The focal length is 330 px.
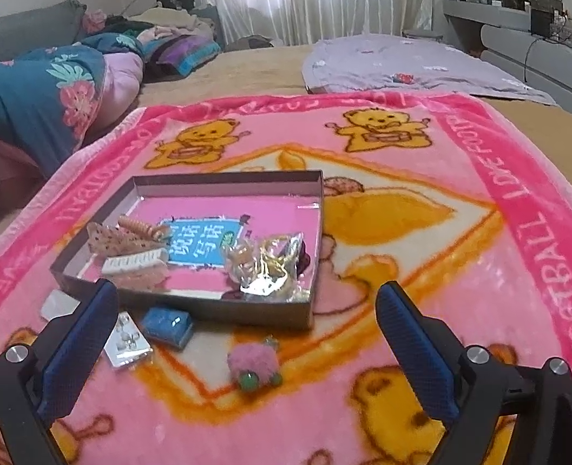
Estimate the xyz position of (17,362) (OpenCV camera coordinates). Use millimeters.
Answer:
(-65, 36, 58)

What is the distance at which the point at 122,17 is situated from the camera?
1751 mm

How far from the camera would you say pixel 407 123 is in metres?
0.621

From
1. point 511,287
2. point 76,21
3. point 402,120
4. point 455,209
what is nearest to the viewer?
point 511,287

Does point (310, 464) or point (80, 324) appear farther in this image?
point (310, 464)

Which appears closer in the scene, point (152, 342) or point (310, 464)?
point (310, 464)

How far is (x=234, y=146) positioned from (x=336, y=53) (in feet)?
3.018

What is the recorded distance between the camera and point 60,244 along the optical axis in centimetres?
42.9

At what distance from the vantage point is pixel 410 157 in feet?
1.699

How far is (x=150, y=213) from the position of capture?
465 mm

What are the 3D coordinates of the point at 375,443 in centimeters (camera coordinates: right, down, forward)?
(7.0, 15.6, 20.2)

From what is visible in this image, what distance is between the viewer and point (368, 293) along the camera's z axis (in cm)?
32.0

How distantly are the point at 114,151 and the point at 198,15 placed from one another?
2181 mm

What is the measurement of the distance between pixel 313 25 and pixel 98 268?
2678 millimetres

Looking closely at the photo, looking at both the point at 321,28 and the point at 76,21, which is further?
the point at 321,28

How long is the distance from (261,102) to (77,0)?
214.9 cm

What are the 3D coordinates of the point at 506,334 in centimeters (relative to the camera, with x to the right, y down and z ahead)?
(21.1, 10.2, 25.4)

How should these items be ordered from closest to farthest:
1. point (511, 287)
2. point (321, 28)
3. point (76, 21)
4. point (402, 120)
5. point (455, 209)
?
point (511, 287)
point (455, 209)
point (402, 120)
point (76, 21)
point (321, 28)

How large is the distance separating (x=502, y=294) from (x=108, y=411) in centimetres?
38.5

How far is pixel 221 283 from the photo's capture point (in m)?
0.346

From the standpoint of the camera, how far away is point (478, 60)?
1053 mm

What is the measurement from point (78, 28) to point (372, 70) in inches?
73.88

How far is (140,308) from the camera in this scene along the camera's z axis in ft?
1.009
